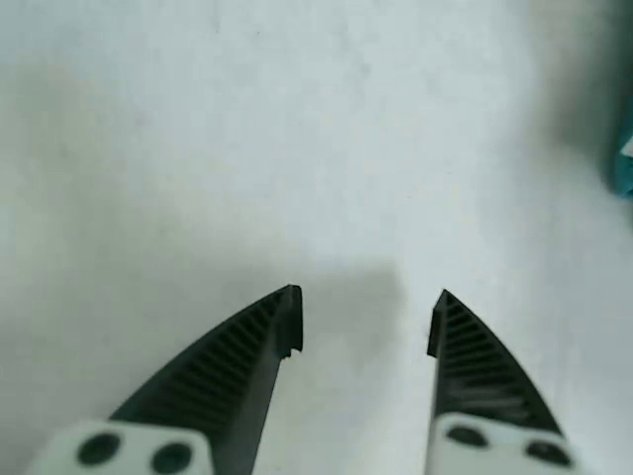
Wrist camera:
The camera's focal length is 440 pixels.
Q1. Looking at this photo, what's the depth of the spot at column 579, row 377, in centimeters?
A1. 15.8 cm.

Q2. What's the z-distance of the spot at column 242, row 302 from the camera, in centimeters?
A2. 15.6 cm.

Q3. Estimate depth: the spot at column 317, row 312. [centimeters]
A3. 15.7 cm.

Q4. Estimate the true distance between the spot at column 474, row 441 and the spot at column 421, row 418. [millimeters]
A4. 83 mm.

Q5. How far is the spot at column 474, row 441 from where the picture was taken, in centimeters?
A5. 7.7 cm.

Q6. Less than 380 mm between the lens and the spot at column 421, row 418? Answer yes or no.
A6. Yes.

